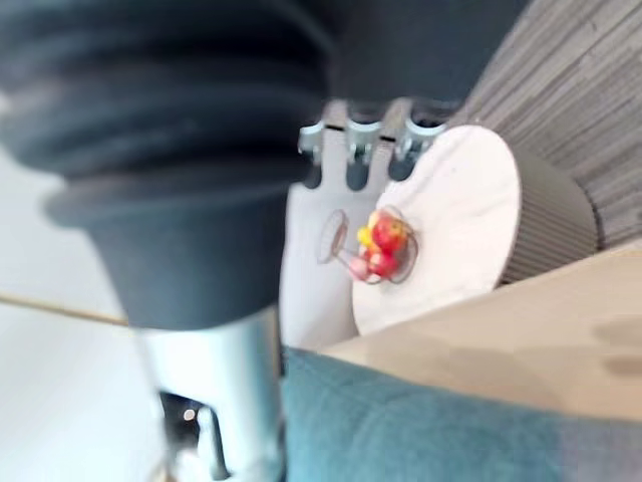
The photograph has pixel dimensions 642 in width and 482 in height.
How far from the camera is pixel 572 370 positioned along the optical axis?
15.7 cm

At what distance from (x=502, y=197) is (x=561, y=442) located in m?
0.552

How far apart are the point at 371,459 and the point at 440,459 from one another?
0.024m

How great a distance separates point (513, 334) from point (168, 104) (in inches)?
9.36

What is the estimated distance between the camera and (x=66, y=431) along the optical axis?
667 mm

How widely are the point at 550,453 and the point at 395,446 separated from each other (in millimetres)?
44

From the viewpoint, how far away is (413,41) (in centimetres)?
6.5

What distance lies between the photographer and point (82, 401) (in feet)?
2.297

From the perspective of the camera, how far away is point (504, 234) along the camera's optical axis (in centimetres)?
51.3

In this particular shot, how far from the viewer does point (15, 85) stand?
40 mm

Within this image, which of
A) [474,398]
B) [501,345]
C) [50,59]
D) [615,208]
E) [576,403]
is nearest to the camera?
[50,59]

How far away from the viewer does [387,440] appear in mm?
105

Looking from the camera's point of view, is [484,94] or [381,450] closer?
[381,450]

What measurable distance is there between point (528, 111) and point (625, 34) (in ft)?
0.816

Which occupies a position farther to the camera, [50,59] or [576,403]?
[576,403]

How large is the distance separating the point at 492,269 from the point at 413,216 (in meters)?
0.295

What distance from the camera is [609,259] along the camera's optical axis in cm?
18.3

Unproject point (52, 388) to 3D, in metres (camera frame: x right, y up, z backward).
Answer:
(-0.591, -0.309, -0.687)

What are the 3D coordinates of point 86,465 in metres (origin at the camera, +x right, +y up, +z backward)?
(-0.493, -0.466, -0.657)

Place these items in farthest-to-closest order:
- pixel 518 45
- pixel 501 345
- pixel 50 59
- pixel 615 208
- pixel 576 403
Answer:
pixel 518 45 > pixel 615 208 > pixel 501 345 > pixel 576 403 > pixel 50 59

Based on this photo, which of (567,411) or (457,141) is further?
(457,141)

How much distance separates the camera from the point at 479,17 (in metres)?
0.061

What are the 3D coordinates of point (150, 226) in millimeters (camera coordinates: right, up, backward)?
(-24, 4, -46)
